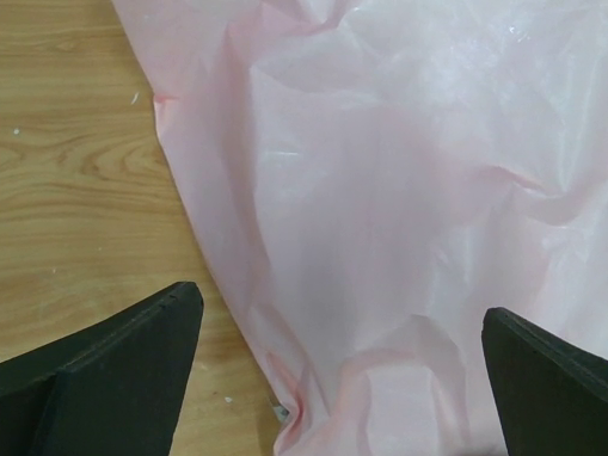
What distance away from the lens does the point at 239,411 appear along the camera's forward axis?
0.898 ft

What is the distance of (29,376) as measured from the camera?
3.32 inches

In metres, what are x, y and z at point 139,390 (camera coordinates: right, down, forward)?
(-0.035, 0.035, 0.111)

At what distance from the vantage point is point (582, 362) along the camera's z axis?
0.094m

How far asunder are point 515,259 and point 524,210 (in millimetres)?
22

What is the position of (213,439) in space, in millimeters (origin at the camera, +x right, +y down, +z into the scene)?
(-48, 112, 270)

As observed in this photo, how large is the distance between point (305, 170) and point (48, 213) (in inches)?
5.70

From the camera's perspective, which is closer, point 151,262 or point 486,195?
point 486,195

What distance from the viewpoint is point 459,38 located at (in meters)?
0.227

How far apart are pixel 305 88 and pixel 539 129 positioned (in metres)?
0.106

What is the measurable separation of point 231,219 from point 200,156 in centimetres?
3.9

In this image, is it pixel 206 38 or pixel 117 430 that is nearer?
pixel 117 430

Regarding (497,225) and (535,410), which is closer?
(535,410)

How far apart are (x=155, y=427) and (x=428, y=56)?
18.8cm

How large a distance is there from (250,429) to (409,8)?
8.78 inches

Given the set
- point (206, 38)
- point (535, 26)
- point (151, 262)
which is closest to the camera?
point (535, 26)

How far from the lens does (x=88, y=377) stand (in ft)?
0.298

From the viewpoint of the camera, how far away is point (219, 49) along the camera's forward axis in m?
0.247

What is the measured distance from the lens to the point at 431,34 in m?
0.230

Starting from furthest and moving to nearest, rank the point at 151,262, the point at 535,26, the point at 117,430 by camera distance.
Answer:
the point at 151,262, the point at 535,26, the point at 117,430

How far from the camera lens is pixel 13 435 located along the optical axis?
70 mm

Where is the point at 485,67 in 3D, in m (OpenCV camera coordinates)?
(0.080, -0.071, 0.226)

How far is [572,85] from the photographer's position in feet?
0.714
